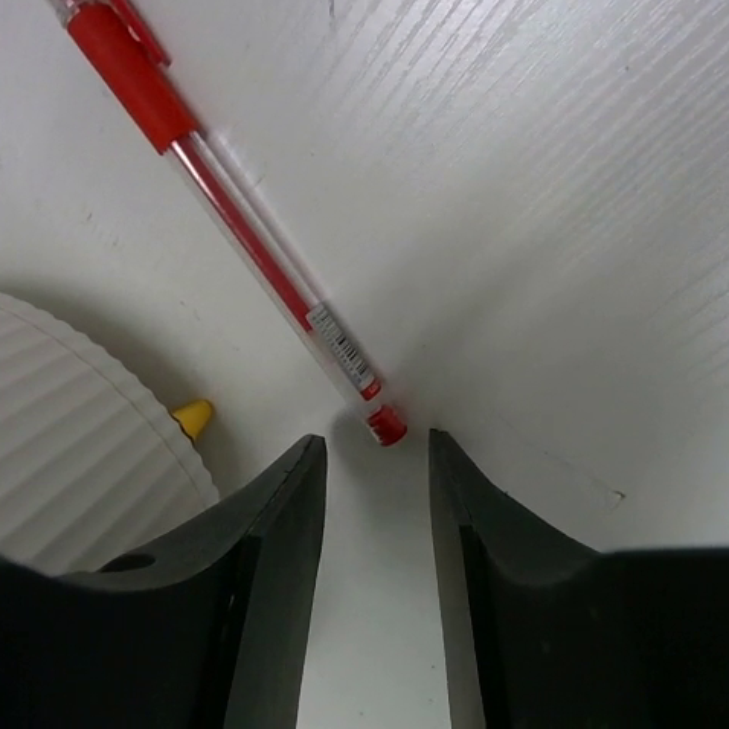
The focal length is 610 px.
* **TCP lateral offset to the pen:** Left 5.2 centimeters.
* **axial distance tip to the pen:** 4.9 centimeters.
